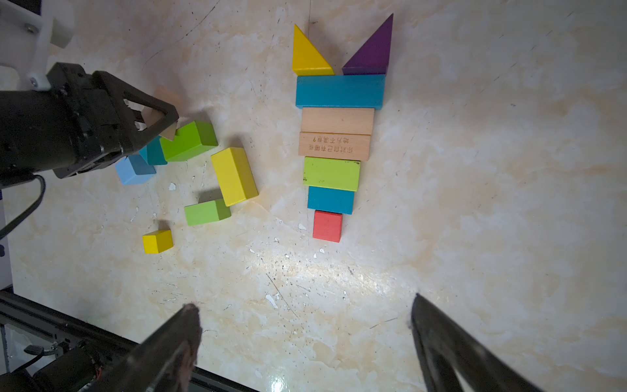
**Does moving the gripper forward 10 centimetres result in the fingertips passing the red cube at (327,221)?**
Nope.

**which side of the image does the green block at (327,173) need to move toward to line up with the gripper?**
left

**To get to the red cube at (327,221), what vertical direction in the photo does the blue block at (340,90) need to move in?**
down

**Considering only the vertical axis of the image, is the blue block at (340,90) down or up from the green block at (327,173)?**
up

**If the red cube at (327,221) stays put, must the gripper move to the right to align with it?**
Yep.

